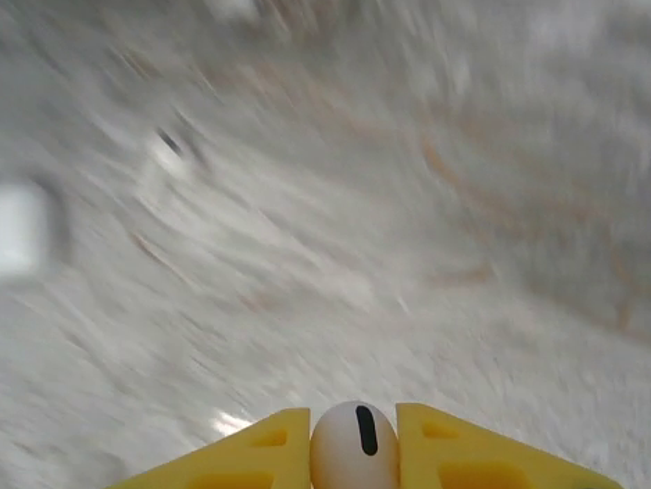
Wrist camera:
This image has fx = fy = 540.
Prompt: What's the camera depth reading for the single white earbud at (358,471)? Tell me briefly.
Response: Maybe 8.4 centimetres.

Prompt: How far off is the single white earbud at (358,471) from point (11,335)? Answer in a sentence.
Response: The distance is about 24.3 centimetres.

Prompt: Depth reading at point (371,417)? Tell me briefly.
Response: 9.0 centimetres, roughly.

